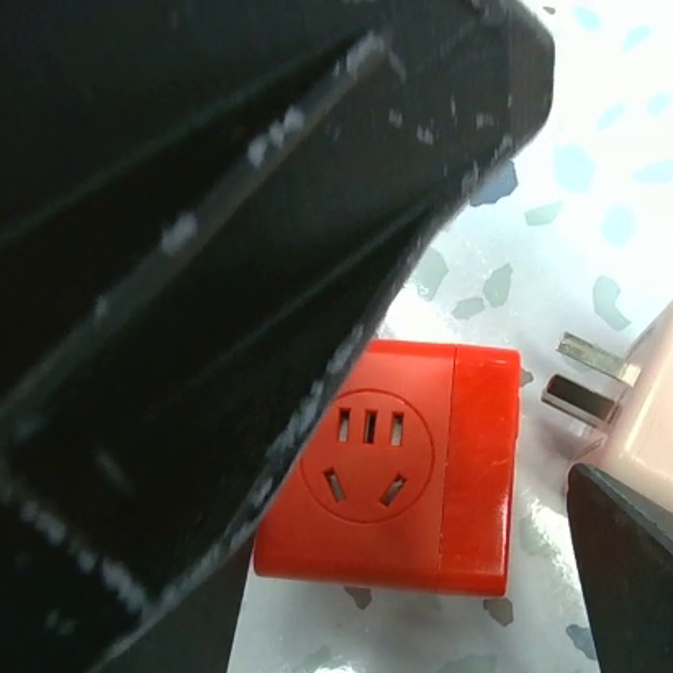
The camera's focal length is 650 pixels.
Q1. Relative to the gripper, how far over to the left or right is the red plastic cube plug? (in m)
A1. left by 0.004 m

